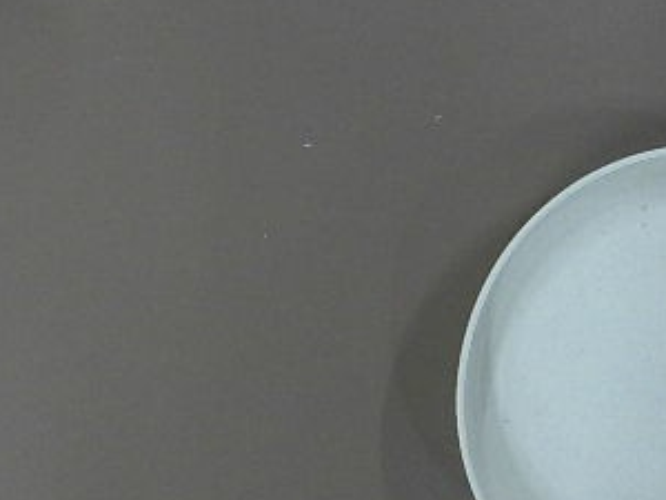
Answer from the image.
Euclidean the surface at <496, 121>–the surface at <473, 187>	29 millimetres
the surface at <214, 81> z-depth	402 millimetres
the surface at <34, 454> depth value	407 millimetres
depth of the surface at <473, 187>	426 millimetres
